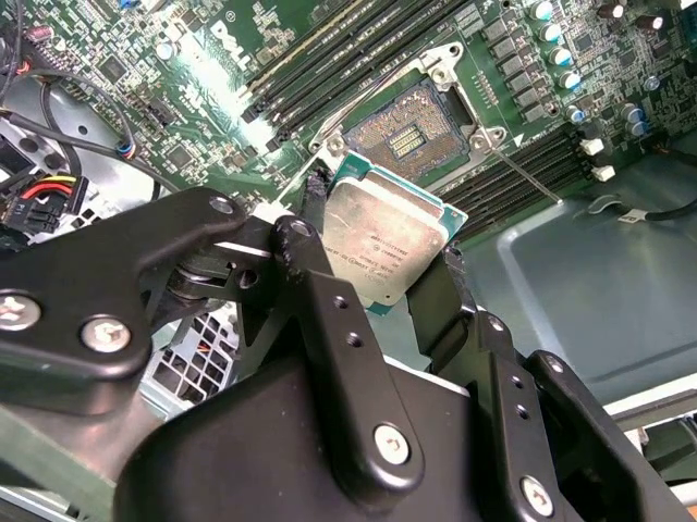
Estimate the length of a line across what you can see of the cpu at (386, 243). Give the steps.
Actual span ~ 4.1 cm
Opposite edges: (324, 209), (427, 266)
Span in pixels = sqrt((427 - 324)**2 + (266 - 209)**2) = 118 px
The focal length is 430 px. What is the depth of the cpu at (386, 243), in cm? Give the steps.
Distance = focal length * actual span / span in pixels = 430 * 4.1 / 118 = 14.9 cm
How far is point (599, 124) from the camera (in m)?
0.250
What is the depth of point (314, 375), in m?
0.076
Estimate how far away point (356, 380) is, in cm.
7.2
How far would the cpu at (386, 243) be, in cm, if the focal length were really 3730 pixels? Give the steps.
Distance = focal length * actual span / span in pixels = 3730 * 4.1 / 118 = 129.6 cm
